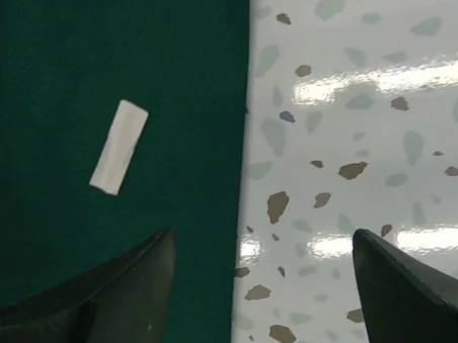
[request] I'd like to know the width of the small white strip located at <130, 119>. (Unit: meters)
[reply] ~0.022 meters
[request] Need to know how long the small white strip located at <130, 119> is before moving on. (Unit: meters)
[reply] ~0.071 meters
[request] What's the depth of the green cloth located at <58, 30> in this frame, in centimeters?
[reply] ~28.5 centimeters
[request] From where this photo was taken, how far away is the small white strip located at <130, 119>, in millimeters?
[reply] ~291 millimeters
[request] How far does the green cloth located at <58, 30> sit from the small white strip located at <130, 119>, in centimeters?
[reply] ~8.2 centimeters
